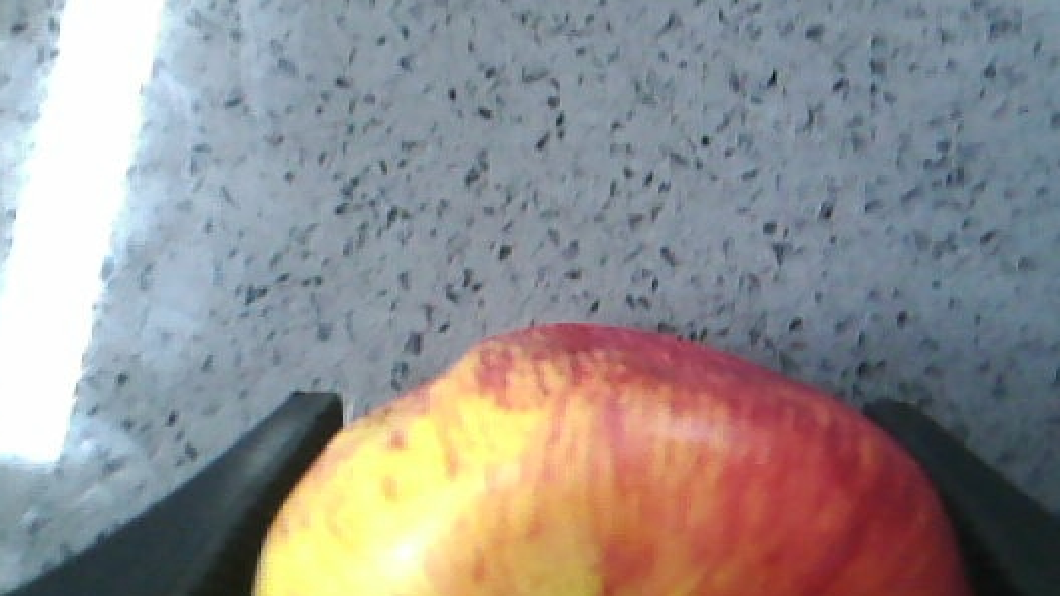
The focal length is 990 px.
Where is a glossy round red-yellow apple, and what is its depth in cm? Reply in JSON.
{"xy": [607, 530], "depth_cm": 7.9}
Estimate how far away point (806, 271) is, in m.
0.147
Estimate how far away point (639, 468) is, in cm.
8.1
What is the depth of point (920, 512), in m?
0.088
